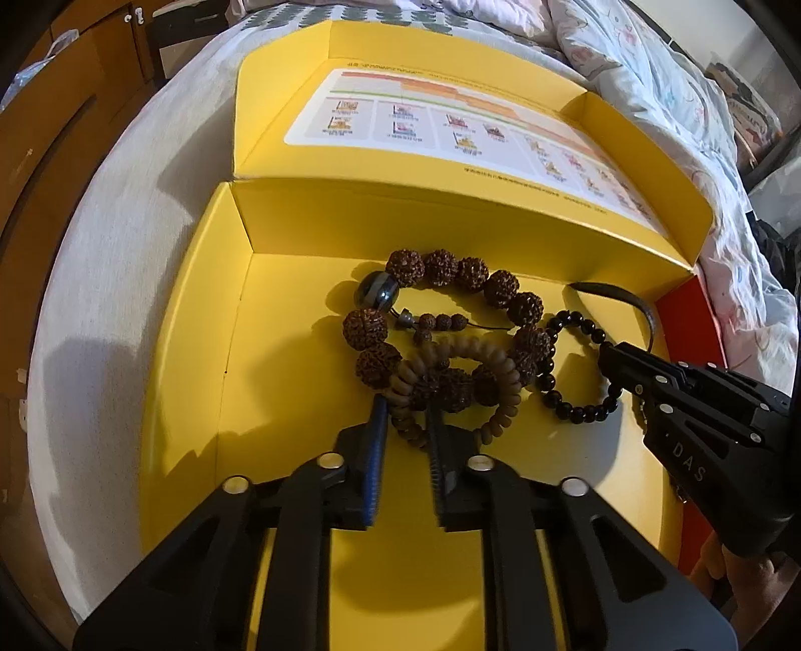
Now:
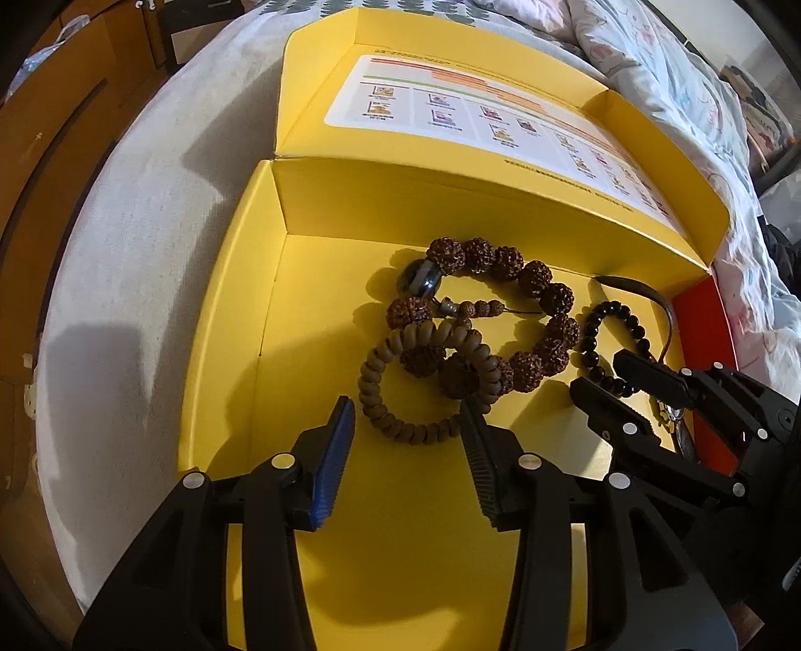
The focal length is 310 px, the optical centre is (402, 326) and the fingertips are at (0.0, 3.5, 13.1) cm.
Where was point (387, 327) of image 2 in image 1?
[344, 340]
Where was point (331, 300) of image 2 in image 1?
[292, 316]
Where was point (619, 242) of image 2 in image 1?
[592, 246]
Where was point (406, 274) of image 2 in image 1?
[363, 286]
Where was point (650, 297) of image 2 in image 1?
[628, 301]
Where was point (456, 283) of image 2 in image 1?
[418, 296]
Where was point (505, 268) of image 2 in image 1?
[468, 279]
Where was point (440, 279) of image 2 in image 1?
[397, 290]
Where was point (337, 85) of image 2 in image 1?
[303, 102]
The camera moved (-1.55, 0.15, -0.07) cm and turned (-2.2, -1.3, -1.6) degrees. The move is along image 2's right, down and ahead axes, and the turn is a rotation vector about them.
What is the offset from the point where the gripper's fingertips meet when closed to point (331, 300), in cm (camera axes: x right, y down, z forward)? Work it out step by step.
Match in image 1: (292, 316)
Lens distortion: too large to triangulate
Depth ≈ 14.9 cm
Right of the camera = (x − centre x) × depth ÷ focal length = (331 − 402) × 14.9 ÷ 310 = -3.4 cm
Down from the camera = (y − centre y) × depth ÷ focal length = (300 − 326) × 14.9 ÷ 310 = -1.2 cm
From the fingertips = (right, down, depth) − fingertips = (-3.4, -1.2, 14.9) − (0.0, 3.5, 13.1) = (-3.4, -4.7, 1.8) cm
If I closed now, would that point be between the fingertips? no
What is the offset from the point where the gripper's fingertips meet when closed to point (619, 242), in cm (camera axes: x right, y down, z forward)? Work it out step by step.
Match in image 1: (592, 246)
Lens distortion: too large to triangulate
Depth ≈ 15.2 cm
Right of the camera ≈ 13.4 cm
Down from the camera ≈ -5.2 cm
From the fingertips = (right, down, depth) − fingertips = (13.4, -5.2, 15.2) − (0.0, 3.5, 13.1) = (13.4, -8.7, 2.1) cm
If I closed now, would that point be between the fingertips? no
